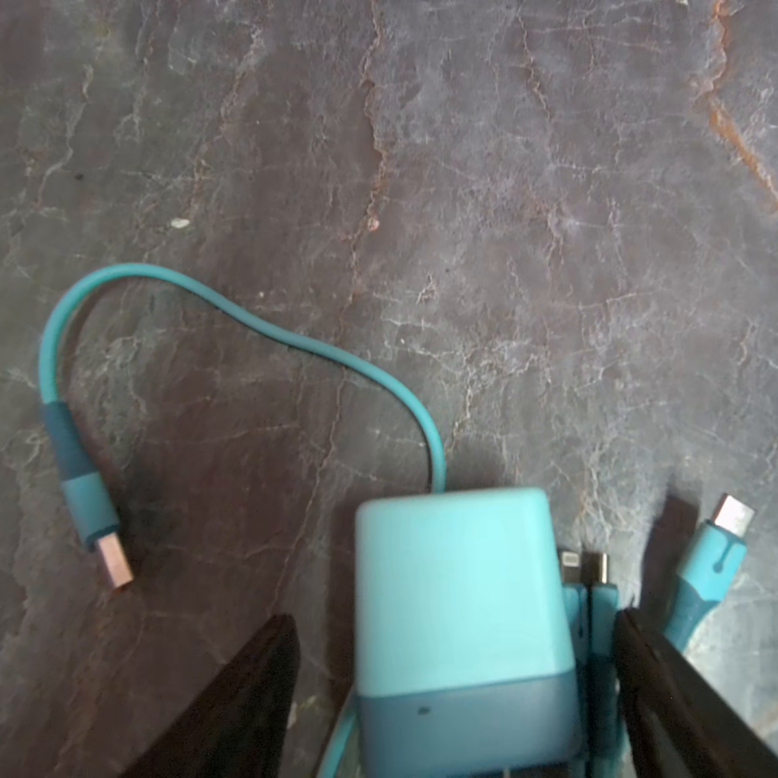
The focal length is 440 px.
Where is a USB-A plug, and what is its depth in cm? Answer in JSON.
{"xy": [113, 561], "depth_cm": 11.2}
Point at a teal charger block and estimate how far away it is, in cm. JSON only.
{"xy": [455, 566], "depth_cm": 8.7}
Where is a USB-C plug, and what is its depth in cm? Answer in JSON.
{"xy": [731, 515], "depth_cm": 10.4}
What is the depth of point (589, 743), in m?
0.10
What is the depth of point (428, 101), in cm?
15.5
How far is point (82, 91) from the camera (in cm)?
16.4
